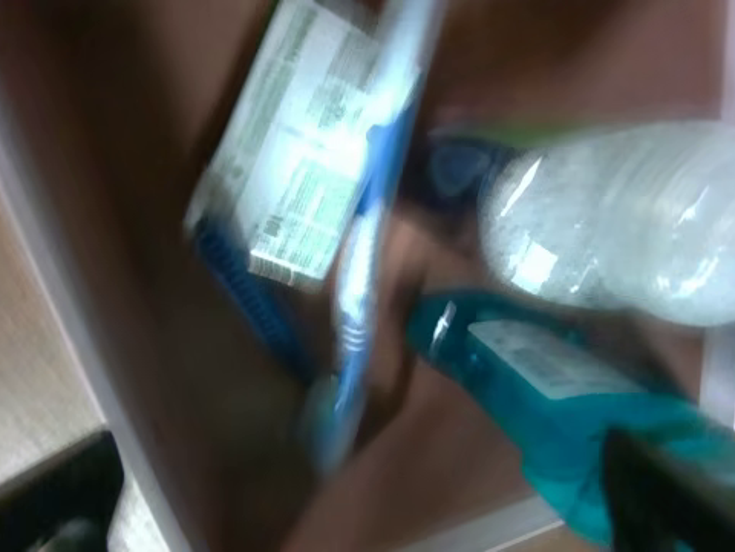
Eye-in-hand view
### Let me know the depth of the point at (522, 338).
The z-distance from the camera to the point at (522, 338) is 198mm.

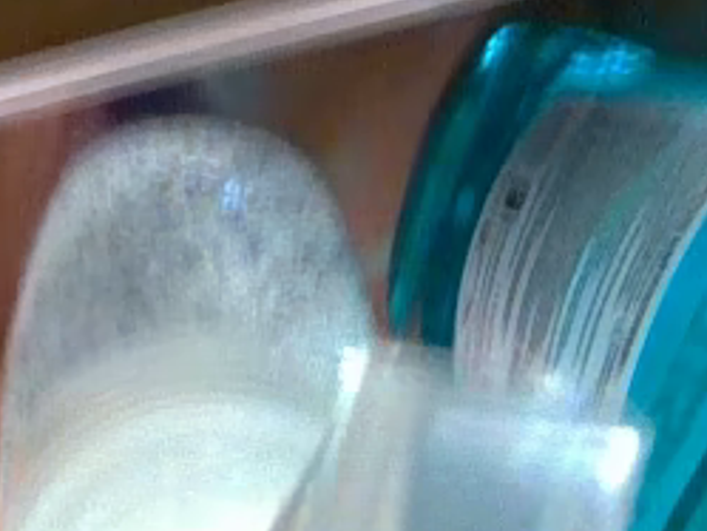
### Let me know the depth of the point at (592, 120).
The z-distance from the camera to the point at (592, 120) is 161mm.

